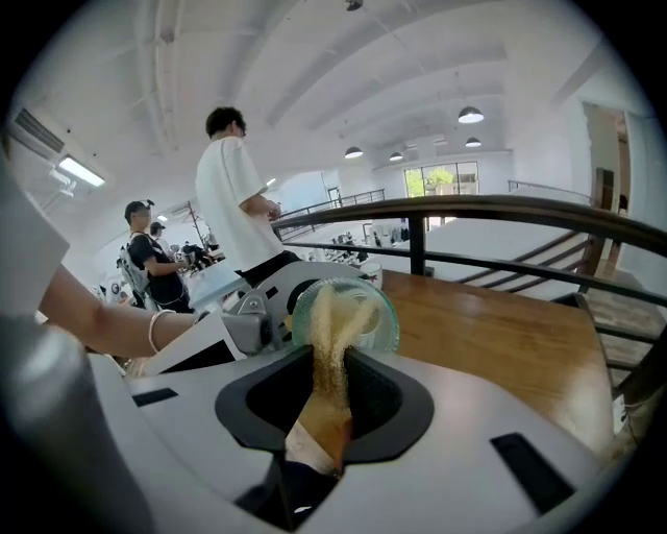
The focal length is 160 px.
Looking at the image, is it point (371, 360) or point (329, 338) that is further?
point (329, 338)

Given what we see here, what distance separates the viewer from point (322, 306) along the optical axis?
0.355 ft

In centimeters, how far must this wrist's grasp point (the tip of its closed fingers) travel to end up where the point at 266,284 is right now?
6.5

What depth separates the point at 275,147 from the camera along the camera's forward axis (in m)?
3.327

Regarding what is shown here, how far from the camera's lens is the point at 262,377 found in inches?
2.38

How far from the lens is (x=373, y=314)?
0.358 feet

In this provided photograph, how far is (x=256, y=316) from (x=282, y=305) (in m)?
0.032

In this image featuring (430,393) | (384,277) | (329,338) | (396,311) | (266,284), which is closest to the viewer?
(430,393)

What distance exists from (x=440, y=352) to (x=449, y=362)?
3.2 centimetres

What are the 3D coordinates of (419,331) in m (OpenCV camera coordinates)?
(0.227, 0.161, 0.353)

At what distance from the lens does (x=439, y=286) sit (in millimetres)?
473

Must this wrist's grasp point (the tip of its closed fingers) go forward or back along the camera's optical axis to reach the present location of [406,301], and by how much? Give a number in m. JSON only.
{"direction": "forward", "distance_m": 0.351}

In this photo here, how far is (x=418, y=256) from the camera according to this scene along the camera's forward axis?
0.586 metres

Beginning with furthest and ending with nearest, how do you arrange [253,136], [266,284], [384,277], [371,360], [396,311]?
[253,136] > [384,277] > [396,311] > [266,284] > [371,360]

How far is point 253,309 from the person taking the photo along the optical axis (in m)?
0.110

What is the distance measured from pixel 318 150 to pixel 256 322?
5.017m

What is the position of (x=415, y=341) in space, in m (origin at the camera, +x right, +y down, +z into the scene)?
(0.204, 0.178, 0.331)

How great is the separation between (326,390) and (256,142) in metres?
4.649

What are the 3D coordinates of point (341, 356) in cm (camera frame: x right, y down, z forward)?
(0.7, 5.7, 9.3)

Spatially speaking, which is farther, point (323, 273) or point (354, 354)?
point (323, 273)

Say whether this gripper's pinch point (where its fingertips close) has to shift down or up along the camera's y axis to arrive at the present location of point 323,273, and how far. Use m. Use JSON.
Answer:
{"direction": "up", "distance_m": 0.047}

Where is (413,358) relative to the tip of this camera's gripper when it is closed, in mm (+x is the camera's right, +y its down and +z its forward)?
(191, 147, 190)

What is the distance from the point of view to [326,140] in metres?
3.740

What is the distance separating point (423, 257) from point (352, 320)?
0.595m

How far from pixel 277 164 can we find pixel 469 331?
4.730 metres

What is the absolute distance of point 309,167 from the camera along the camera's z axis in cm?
404.2

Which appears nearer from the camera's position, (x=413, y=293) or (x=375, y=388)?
(x=375, y=388)
